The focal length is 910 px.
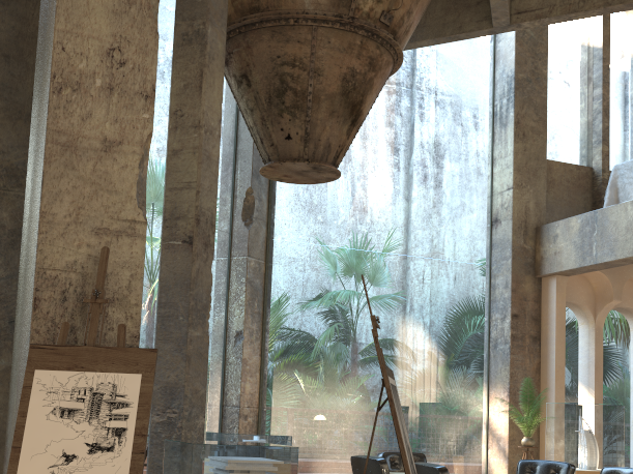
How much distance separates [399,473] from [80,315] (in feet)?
15.6

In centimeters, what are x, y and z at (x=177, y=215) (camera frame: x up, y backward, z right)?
(16, -713, -109)

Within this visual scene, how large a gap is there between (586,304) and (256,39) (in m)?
6.90

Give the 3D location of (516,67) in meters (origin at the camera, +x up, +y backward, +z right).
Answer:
(2.40, -13.29, 2.85)

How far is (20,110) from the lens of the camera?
8764mm

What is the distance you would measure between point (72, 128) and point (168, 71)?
42.9 m

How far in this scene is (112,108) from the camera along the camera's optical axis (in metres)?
5.49

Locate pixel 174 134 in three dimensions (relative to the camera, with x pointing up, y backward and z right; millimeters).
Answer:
(812, -7291, -1128)

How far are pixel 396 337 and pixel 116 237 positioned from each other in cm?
4886

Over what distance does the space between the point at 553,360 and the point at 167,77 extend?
38.0 meters

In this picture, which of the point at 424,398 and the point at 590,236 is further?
the point at 424,398

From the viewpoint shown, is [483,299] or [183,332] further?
[483,299]

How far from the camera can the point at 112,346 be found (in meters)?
5.24

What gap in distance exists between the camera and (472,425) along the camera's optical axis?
50.0 m

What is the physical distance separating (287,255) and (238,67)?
43010mm

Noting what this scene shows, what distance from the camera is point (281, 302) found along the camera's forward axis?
49.3m

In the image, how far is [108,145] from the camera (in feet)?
17.8

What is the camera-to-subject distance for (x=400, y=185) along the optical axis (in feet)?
183

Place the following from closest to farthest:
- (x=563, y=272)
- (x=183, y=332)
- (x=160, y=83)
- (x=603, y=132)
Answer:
1. (x=183, y=332)
2. (x=563, y=272)
3. (x=603, y=132)
4. (x=160, y=83)

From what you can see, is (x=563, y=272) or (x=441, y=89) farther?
(x=441, y=89)

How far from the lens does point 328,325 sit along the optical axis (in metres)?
52.1

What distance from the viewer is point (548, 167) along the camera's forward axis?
43.9 ft

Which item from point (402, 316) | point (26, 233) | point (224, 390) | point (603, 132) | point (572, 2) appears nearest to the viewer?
point (26, 233)
